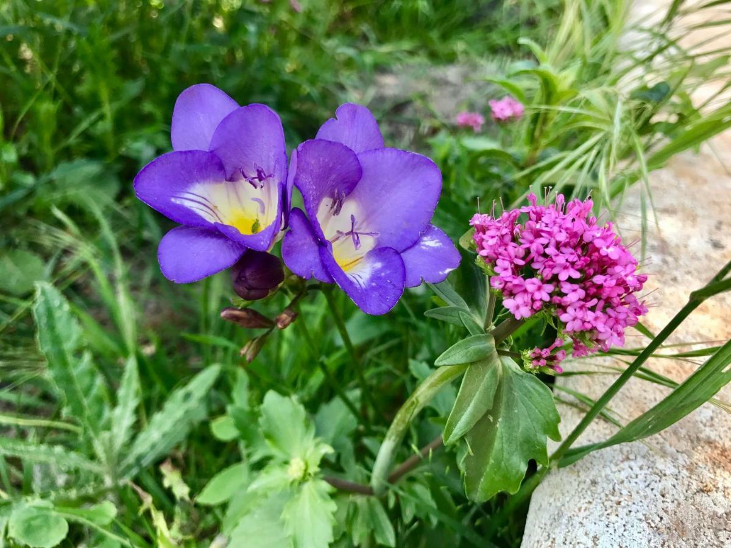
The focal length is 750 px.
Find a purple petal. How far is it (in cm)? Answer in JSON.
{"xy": [397, 195], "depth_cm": 22.2}
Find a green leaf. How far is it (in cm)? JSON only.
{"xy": [63, 358], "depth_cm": 31.5}
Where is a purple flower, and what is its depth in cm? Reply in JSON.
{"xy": [365, 214], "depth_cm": 22.8}
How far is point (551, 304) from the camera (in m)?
0.201
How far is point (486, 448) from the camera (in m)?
0.213
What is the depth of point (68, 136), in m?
0.424
